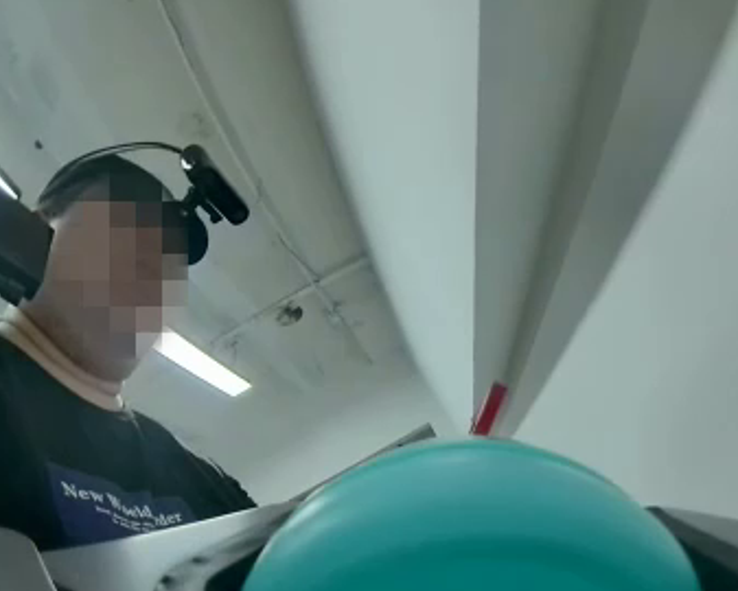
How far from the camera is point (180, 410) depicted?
3513mm

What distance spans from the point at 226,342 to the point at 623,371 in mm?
3083

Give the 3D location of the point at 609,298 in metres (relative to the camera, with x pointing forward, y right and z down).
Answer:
(0.433, 0.374, -0.006)

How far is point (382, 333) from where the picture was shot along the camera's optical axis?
11.707ft

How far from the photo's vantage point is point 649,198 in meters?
0.298

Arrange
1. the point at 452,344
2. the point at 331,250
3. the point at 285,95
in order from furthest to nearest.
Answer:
the point at 331,250
the point at 285,95
the point at 452,344

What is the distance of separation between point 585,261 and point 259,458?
426.1 cm

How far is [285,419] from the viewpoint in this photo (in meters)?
3.944

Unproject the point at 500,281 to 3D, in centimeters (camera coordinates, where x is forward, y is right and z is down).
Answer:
(61.0, 25.0, -3.3)

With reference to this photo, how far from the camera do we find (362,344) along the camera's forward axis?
3565 millimetres

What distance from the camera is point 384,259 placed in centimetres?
170.1

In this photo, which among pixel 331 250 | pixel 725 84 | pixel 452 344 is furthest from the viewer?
pixel 331 250

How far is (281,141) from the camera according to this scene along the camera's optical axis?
6.146 feet

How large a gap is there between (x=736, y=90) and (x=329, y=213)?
2.279 meters

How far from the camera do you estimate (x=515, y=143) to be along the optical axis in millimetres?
379

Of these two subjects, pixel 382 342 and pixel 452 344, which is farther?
pixel 382 342

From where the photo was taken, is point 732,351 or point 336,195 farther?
point 336,195

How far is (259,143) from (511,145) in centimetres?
177.6

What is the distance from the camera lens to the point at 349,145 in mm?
1219

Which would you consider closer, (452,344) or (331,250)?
(452,344)

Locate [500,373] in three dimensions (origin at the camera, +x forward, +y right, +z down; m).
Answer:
(1.052, 0.444, 0.264)

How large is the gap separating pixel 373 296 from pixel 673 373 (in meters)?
2.779

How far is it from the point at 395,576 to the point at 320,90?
1583mm
